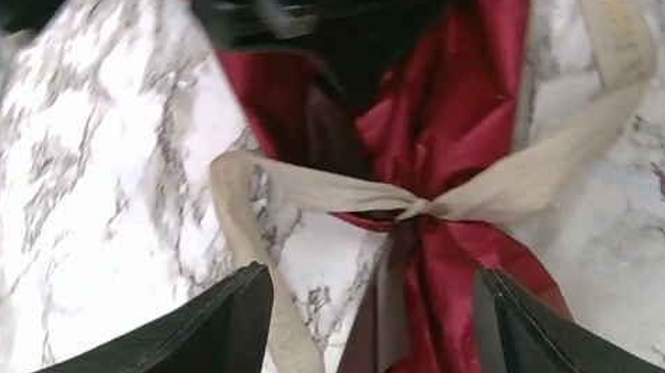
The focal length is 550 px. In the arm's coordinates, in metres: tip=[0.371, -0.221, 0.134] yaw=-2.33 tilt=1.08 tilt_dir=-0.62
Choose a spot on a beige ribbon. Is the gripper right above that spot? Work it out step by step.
Beige ribbon: at (526, 181)
Spot straight below the gripper: (425, 292)
Gap right in the picture ≈ 0.041 m
Gap up in the picture ≈ 0.043 m
Picture right, in the arm's axes = (cos(yaw), sin(yaw)) = (cos(-2.33), sin(-2.33)) = (-0.688, -0.725)
Picture up, in the arm's axes = (-sin(yaw), cos(yaw)) = (0.725, -0.688)
Move = gap right × picture right + gap up × picture up = 0.041 × (-0.688, -0.725) + 0.043 × (0.725, -0.688) = (0.003, -0.059) m
New position = tip + move = (0.371, -0.221) + (0.003, -0.059) = (0.374, -0.280) m
Distance to move = √(0.003² + (-0.059)²) = 0.059 m
Lined up (within 0.02 m)? 0.059 ≥ 0.02, so no
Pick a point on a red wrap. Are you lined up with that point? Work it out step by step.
Red wrap: at (439, 125)
Spot straight below the gripper: (425, 292)
Gap right in the picture ≈ 0.007 m
Gap up in the picture ≈ 0.068 m
Picture right, in the arm's axes = (cos(yaw), sin(yaw)) = (cos(-2.33), sin(-2.33)) = (-0.688, -0.725)
Picture up, in the arm's axes = (-sin(yaw), cos(yaw)) = (0.725, -0.688)
Move = gap right × picture right + gap up × picture up = 0.007 × (-0.688, -0.725) + 0.068 × (0.725, -0.688) = (0.044, -0.052) m
New position = tip + move = (0.371, -0.221) + (0.044, -0.052) = (0.415, -0.273) m
Distance to move = √(0.044² + (-0.052)²) = 0.068 m
Lined up (within 0.02 m)? 0.068 ≥ 0.02, so no
